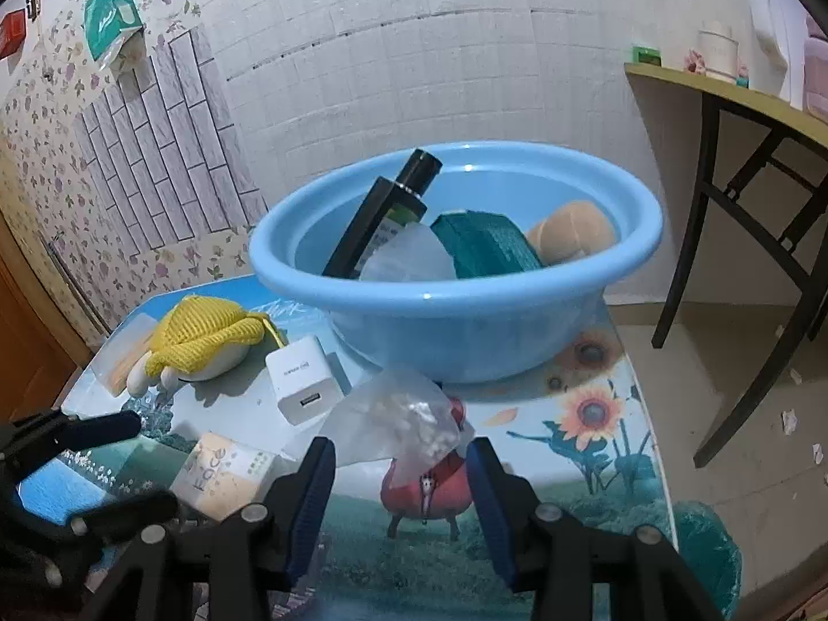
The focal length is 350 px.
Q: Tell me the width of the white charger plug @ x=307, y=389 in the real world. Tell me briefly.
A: Looks like 3.6 cm.
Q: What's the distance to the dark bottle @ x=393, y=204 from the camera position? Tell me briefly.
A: Maybe 22.0 cm.
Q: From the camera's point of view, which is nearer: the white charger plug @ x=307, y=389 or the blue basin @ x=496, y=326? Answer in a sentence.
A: It's the blue basin.
